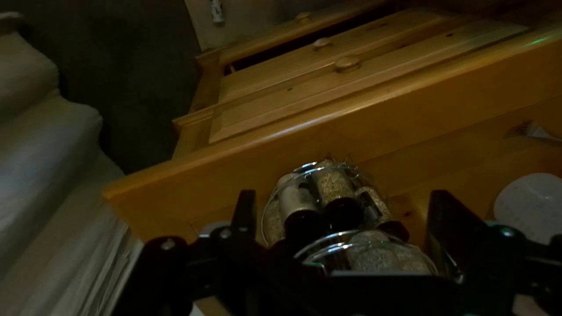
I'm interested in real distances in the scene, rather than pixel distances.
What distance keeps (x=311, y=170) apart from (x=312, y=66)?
33.0 cm

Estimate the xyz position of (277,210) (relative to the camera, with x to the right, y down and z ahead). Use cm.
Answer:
(-0.8, 6.3, 40.9)

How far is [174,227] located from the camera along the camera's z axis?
1.542ft

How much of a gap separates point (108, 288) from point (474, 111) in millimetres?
1149

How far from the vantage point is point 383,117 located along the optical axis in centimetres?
41.3

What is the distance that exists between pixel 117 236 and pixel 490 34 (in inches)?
48.36

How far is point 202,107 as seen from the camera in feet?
2.38

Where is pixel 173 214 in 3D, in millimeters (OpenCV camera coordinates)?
(-157, 77, 458)

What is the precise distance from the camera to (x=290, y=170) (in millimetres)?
438

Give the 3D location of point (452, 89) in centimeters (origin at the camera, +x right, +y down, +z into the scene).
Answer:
(21.1, -8.8, 40.1)

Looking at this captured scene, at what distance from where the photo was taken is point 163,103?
116.5 cm

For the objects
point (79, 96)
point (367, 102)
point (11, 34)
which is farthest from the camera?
point (79, 96)

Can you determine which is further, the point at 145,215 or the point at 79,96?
the point at 79,96

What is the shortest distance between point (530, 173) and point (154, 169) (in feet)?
1.79

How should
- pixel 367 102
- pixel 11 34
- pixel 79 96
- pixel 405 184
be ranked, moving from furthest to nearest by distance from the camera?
pixel 79 96, pixel 11 34, pixel 405 184, pixel 367 102

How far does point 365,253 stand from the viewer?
0.943 ft

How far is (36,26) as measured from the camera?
1.00 m

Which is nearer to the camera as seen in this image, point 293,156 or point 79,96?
point 293,156

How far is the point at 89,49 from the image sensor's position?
1.05 meters

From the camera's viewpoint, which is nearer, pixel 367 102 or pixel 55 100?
pixel 367 102

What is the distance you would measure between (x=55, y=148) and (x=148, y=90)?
0.34 metres

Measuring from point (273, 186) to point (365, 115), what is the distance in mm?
156

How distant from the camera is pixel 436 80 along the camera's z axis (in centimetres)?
39.8
